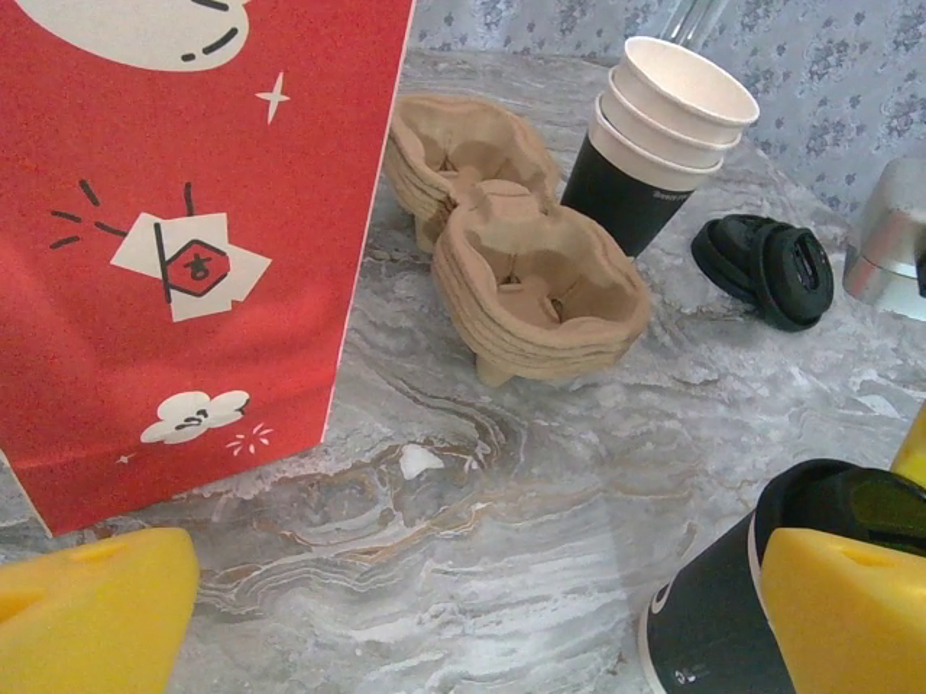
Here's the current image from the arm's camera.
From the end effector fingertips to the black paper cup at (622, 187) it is 11.8 in.
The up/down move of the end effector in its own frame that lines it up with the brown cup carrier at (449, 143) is 1.2 in up.
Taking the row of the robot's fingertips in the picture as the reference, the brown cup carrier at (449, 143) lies above it.
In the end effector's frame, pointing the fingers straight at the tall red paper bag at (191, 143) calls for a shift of 2.6 in left and 2.3 in up.
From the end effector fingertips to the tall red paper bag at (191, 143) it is 4.3 in.
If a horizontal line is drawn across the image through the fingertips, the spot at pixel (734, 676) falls below it.
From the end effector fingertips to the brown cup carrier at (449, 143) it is 13.6 in.
